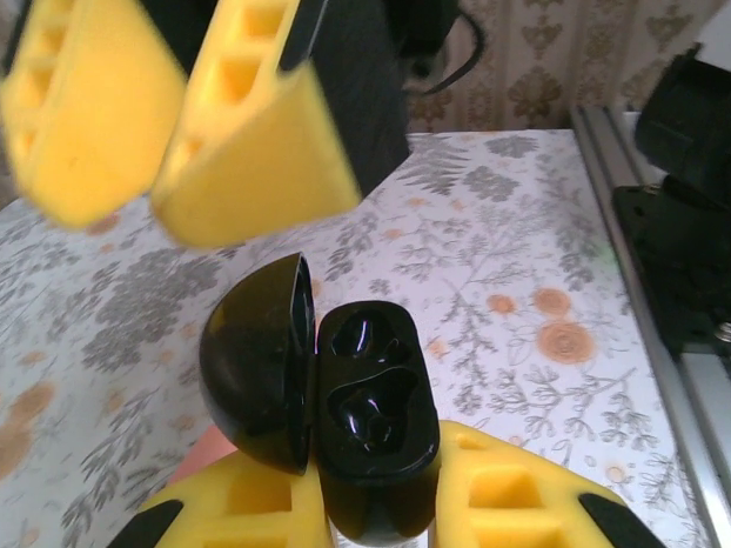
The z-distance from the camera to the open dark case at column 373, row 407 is 3 in.
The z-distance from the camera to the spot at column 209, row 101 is 3 in.
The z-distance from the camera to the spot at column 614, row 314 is 13 in.
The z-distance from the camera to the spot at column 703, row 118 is 11 in.
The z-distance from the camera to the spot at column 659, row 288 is 13 in.
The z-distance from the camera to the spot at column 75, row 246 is 20 in.
